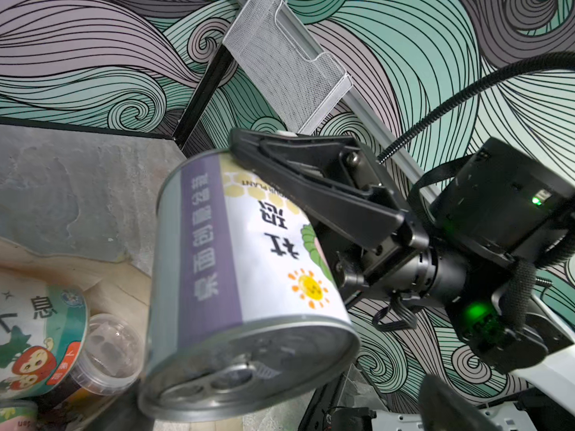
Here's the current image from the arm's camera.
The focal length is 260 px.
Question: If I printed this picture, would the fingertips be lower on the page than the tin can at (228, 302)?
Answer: yes

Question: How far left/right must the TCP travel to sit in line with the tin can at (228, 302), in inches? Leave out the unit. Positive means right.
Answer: -0.6

